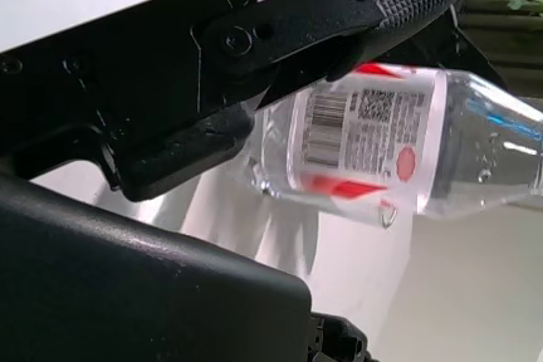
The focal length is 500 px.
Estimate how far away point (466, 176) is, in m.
0.157
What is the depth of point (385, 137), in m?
0.160
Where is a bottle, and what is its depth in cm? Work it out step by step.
Pixel: (430, 143)
Endpoints: (438, 217), (452, 71)
Size in the image = √((452 − 438)² + (217 − 71)²) = 147 px
Physical size ≈ 4.9 cm
Distance from the camera = focal length × physical size ÷ size in the image = 500 × 4.9 ÷ 147 = 16.7 cm
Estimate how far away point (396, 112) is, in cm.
15.8
